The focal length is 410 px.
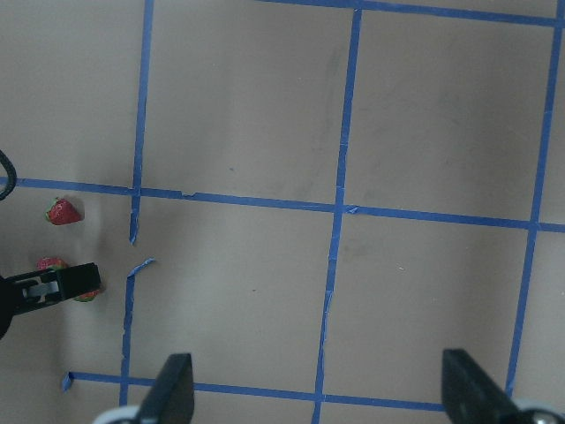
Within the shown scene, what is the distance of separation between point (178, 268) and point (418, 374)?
324 millimetres

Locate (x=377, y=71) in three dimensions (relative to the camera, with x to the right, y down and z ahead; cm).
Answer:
(10.9, -16.6, 47.7)

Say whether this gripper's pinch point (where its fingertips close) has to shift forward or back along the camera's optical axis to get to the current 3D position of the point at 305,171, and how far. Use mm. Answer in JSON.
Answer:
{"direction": "forward", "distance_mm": 327}

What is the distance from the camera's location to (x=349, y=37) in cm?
47.4

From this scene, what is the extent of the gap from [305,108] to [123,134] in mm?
217

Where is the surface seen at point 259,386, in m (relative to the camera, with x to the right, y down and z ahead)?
(-0.030, 0.216, 0.511)

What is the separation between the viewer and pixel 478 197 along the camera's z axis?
490 millimetres

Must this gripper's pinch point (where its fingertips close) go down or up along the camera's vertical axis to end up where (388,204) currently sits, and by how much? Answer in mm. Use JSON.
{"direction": "up", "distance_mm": 69}

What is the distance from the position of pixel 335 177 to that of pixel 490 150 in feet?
0.612

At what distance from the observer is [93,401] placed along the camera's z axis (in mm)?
514

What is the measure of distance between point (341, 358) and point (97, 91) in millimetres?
435

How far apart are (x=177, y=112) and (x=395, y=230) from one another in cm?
29.6

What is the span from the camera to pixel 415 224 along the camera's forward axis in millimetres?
493

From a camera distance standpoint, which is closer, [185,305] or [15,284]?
[15,284]

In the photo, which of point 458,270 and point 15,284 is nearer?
point 15,284

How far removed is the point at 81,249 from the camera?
1.632 ft

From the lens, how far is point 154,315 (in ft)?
1.653

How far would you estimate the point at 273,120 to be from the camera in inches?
19.01

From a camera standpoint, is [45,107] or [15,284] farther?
[45,107]

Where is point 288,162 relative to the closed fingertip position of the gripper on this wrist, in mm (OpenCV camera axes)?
(-7, -118, 327)

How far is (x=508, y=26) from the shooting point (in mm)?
472

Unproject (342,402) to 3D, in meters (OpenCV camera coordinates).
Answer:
(0.073, 0.236, 0.513)

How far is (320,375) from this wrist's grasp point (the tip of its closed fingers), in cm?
37.9

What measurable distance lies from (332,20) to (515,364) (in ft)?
1.550

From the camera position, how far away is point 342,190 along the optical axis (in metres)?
0.490
